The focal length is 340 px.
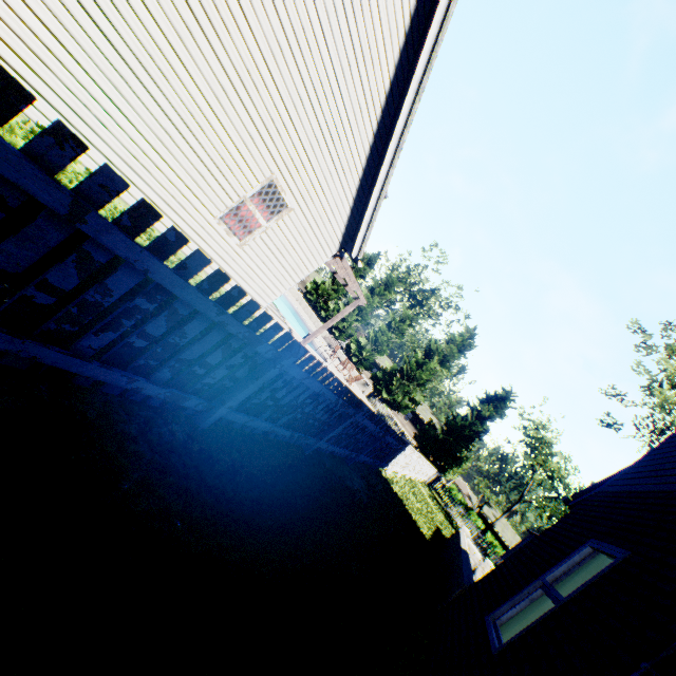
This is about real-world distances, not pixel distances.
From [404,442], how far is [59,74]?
10.3 m

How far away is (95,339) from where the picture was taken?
2.09 meters

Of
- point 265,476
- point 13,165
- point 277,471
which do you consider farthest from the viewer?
point 277,471

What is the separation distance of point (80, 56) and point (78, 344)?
483cm

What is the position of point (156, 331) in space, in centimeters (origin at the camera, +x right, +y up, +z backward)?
(-123, 5, -229)

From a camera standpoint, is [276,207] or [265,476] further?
[276,207]

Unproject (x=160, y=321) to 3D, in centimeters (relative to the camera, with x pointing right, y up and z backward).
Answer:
(-118, 11, -225)

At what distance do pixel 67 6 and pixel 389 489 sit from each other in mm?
11875

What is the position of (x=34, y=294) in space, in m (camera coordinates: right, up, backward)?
(-1.54, 0.22, -1.71)

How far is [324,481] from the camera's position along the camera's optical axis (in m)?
5.40

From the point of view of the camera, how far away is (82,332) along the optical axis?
2.62 m

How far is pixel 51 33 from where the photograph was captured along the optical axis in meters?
4.20

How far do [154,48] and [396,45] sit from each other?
14.4 feet

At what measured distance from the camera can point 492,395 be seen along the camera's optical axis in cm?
3325

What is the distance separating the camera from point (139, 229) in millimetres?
1765

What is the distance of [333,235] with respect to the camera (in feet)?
30.0

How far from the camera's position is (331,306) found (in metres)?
40.3

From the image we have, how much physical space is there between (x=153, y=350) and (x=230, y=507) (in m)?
1.43

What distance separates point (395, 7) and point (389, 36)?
0.39 m

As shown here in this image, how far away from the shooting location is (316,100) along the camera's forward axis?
645 centimetres

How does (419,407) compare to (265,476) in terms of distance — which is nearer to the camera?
(265,476)

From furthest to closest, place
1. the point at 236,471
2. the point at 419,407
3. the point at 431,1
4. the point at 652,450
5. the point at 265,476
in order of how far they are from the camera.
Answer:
1. the point at 419,407
2. the point at 431,1
3. the point at 652,450
4. the point at 265,476
5. the point at 236,471
